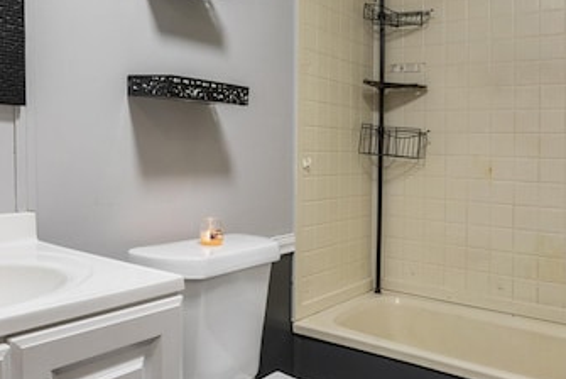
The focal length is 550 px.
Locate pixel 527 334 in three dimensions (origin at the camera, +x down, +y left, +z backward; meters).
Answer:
(0.57, -0.99, -2.33)

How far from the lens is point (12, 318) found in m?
0.82

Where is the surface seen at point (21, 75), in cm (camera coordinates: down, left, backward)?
(-27, 61, -127)

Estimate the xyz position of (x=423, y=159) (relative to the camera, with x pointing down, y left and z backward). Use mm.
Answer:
(-149, -671, -2657)

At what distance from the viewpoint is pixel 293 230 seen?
2.25 metres

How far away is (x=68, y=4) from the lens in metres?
1.37

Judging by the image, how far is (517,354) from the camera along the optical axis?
2.35m

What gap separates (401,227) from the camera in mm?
2746

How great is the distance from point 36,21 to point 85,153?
350 millimetres

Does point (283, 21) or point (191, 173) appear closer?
point (191, 173)

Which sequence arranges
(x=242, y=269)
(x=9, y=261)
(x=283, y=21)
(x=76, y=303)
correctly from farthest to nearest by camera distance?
(x=283, y=21)
(x=242, y=269)
(x=9, y=261)
(x=76, y=303)

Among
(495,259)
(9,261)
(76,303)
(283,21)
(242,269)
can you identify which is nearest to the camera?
(76,303)

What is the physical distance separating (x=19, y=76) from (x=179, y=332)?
700mm

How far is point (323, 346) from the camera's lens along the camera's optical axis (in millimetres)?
2204

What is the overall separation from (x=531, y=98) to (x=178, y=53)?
5.08ft

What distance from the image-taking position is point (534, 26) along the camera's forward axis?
2314 millimetres

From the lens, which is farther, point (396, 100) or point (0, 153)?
point (396, 100)

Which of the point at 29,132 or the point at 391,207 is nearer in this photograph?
the point at 29,132

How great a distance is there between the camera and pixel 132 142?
156 cm

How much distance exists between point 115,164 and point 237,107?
554 mm

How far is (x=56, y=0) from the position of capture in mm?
1340

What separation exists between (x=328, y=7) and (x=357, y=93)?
0.44 metres

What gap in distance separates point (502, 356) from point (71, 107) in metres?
1.96
